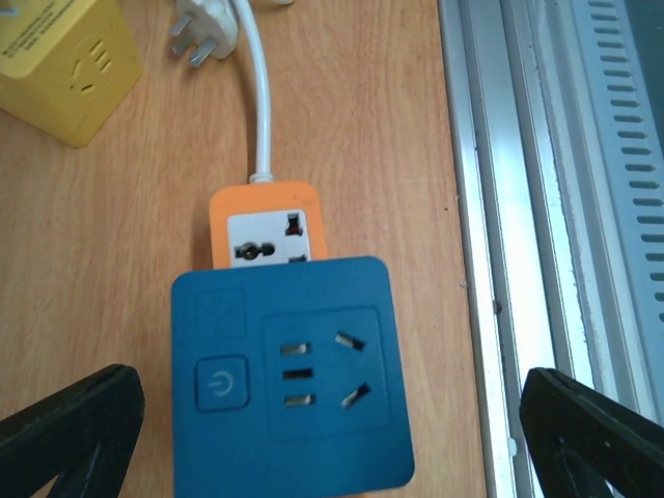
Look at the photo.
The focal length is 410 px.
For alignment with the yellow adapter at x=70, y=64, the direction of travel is left.
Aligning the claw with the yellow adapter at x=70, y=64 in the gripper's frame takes 112 millimeters to the left and 67 millimeters up.
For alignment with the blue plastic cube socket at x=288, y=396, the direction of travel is left.
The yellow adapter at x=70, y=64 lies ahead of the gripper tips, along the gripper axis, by 114 millimeters.
